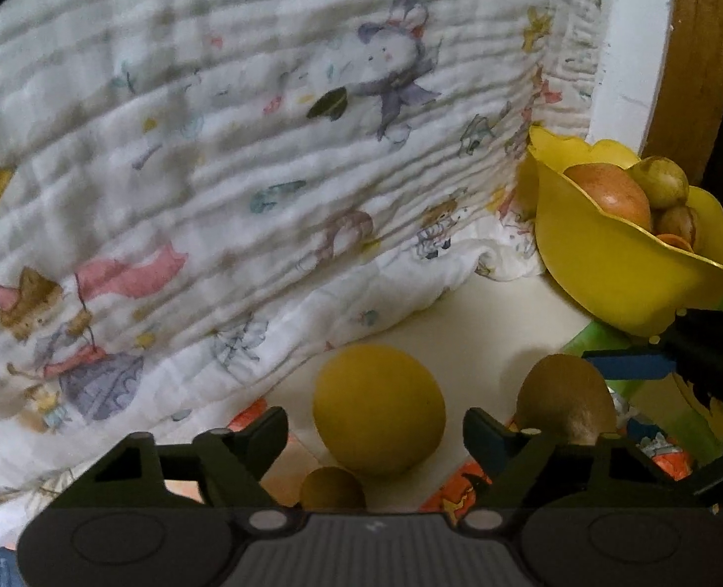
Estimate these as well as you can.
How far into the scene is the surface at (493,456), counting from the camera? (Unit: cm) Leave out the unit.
10.7
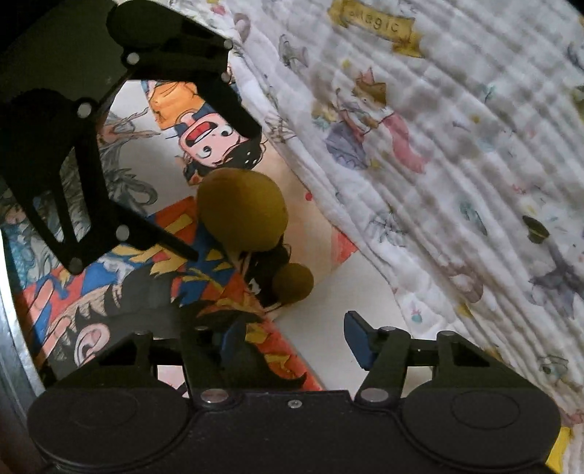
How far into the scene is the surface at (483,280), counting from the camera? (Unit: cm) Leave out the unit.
14.9
